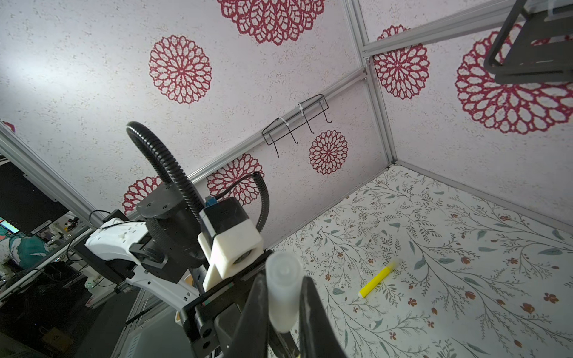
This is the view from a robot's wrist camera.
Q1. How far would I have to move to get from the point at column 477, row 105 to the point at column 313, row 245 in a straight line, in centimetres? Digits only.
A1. 56.9

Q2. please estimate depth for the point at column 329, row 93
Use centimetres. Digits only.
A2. 70.2

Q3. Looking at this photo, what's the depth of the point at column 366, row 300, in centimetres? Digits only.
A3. 48.1

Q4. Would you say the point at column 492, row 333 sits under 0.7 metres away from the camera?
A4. yep

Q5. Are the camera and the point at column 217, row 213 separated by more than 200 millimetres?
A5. nope

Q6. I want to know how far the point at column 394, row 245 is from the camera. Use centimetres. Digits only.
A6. 55.2

